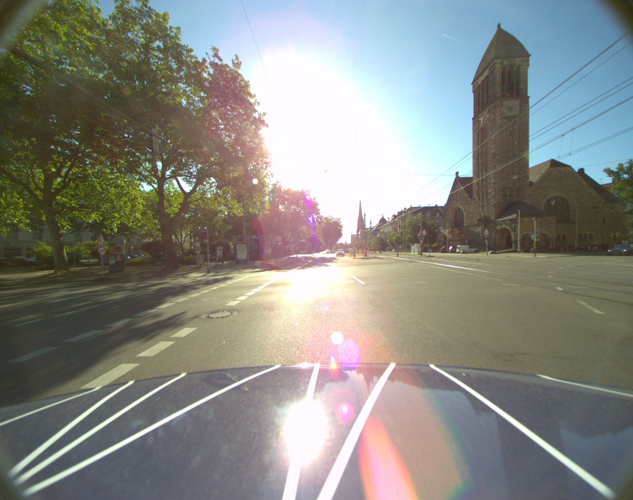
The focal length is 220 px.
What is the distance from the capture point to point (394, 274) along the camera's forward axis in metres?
13.2

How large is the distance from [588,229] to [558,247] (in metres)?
14.8

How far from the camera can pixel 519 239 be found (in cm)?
3996

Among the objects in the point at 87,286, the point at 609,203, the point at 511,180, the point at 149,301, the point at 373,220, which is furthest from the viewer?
the point at 609,203

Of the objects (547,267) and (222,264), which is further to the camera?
(222,264)

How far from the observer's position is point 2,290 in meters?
12.1

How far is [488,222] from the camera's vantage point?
49846mm

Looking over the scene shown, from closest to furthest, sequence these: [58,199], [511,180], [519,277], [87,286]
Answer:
1. [519,277]
2. [87,286]
3. [58,199]
4. [511,180]

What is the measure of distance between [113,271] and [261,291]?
17.8m

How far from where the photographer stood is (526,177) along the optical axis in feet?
154

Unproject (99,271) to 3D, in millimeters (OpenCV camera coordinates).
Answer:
(-19503, 1707, 19819)

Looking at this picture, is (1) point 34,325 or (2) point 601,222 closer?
(1) point 34,325

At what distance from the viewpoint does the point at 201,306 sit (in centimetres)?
664

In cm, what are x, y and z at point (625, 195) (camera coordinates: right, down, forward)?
(8150, -1512, 5884)

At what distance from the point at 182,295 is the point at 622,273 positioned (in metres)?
23.1

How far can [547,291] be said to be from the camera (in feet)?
25.8

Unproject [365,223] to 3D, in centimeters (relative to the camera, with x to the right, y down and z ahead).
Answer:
(809, -499, 3793)

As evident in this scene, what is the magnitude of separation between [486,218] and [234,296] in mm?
59310

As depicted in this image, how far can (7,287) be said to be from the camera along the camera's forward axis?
43.1ft

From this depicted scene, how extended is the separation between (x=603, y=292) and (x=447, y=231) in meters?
59.3

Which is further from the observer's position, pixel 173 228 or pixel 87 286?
pixel 173 228

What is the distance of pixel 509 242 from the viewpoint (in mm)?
48504

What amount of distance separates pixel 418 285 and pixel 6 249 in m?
72.9
